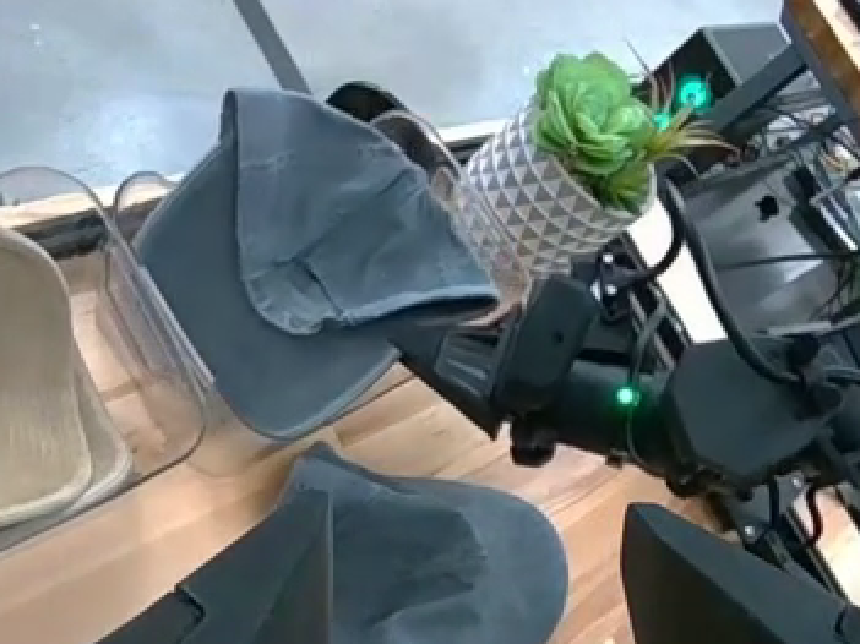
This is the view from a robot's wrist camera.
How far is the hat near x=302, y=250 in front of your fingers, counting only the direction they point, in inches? 16.8 in more.
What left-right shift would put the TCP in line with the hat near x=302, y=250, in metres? Maybe 0.100 m left.
